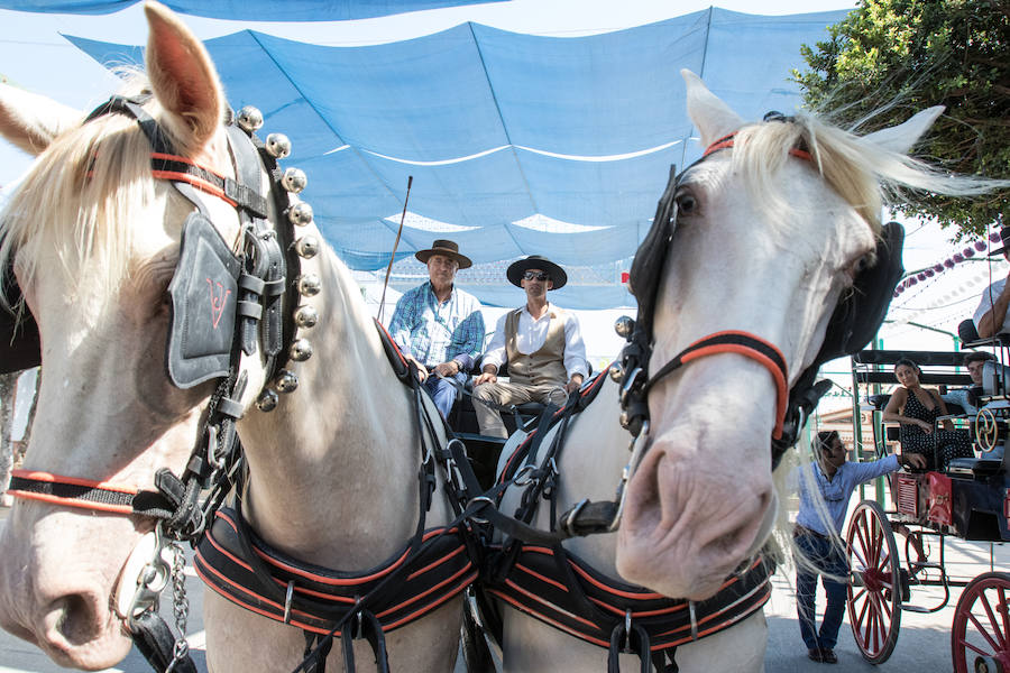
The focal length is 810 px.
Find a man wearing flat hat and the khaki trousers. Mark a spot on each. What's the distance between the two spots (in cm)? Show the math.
Man wearing flat hat: at (530, 349), depth ≈ 486.4 cm
Khaki trousers: at (511, 397), depth ≈ 462.4 cm
Offset in the image plane ≈ 29.5 cm
Depth offset = 486.4 − 462.4 = 24.0 cm
Distance = √(offset in the image plane² + depth offset²) = √(29.5² + 24.0²) = 38.0 cm
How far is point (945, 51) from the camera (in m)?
3.825
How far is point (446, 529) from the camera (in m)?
2.897
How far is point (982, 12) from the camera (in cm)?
385.7
